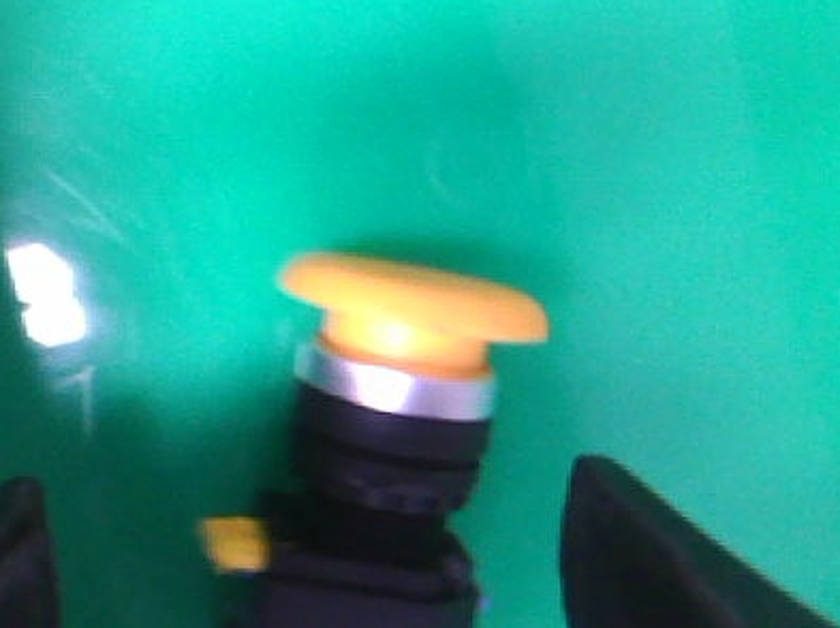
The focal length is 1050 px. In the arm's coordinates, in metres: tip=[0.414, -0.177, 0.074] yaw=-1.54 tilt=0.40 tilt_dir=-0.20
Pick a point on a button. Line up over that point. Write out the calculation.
Button: at (390, 481)
Where the gripper would land: (303, 498)
Gap right in the image ≈ 0.012 m
Gap up in the image ≈ 0.003 m
Image right, in the arm's axes = (cos(yaw), sin(yaw)) = (cos(-1.54), sin(-1.54)) = (0.031, -1.000)
Image up, in the arm's axes = (-sin(yaw), cos(yaw)) = (1.000, 0.031)
Move = gap right × image right + gap up × image up = 0.012 × (0.031, -1.000) + 0.003 × (1.000, 0.031) = (0.003, -0.012) m
Target = tip + move = (0.414, -0.177) + (0.003, -0.012) = (0.417, -0.189) m
Length of the move = √(0.003² + (-0.012)²) = 0.012 m
Lined up before moving (within 0.02 m)? 0.012 < 0.02, so yes
